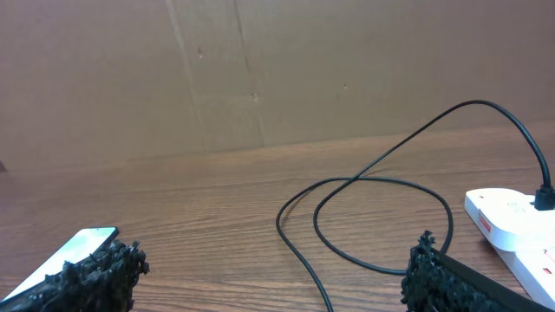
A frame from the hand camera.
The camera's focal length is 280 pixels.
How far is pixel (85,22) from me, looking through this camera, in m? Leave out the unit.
0.617

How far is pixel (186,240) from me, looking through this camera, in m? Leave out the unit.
0.406

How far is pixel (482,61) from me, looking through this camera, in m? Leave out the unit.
0.511

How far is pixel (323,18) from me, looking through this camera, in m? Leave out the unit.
0.531

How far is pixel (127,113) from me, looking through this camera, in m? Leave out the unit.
0.696

